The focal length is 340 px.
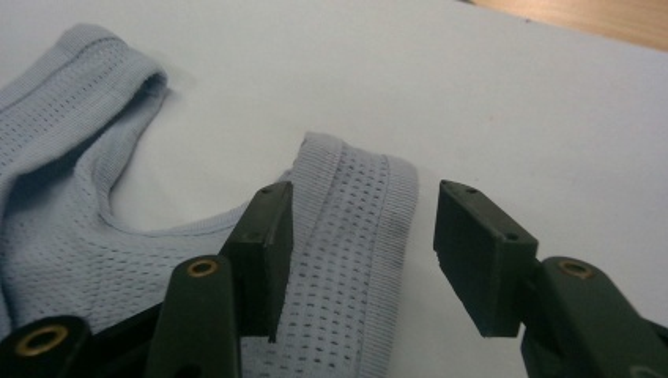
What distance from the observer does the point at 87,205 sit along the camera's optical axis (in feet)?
0.458

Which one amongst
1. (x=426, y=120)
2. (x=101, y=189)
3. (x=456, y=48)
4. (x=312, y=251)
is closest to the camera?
(x=312, y=251)

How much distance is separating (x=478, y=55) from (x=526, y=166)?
77mm

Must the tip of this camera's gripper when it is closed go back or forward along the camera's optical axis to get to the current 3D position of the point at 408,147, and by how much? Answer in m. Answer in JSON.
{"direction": "forward", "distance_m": 0.058}

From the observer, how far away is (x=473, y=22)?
0.213m

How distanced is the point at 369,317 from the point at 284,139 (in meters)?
0.104

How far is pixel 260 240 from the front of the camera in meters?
0.071

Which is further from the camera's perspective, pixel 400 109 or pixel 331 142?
pixel 400 109

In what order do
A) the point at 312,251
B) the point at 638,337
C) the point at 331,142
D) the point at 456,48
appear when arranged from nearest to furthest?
the point at 638,337, the point at 312,251, the point at 331,142, the point at 456,48

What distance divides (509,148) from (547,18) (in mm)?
147

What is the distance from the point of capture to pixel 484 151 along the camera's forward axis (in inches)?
6.58

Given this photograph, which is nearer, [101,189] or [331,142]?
[331,142]

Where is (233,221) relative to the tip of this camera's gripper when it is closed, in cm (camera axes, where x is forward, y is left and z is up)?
(2.6, 4.9, -0.7)

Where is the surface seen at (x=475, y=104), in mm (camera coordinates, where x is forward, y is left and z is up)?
(181, -75, 44)

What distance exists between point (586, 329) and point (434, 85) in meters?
0.159

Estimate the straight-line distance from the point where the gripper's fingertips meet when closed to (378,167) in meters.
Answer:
0.025

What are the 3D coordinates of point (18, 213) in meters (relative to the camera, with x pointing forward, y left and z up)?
(0.137, 0.127, -0.010)

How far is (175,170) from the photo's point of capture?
0.550ft

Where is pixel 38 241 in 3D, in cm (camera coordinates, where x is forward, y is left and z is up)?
(12.6, 11.0, -2.0)

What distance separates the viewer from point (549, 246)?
143mm

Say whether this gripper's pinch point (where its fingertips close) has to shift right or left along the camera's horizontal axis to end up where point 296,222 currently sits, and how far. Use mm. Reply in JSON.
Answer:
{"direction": "left", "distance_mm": 20}

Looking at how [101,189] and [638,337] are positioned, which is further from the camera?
[101,189]

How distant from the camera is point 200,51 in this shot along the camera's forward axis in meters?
0.208

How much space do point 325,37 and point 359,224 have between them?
0.143 metres

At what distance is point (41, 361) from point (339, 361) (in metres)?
0.065

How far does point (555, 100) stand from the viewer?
0.181 m

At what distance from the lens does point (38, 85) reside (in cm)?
16.7
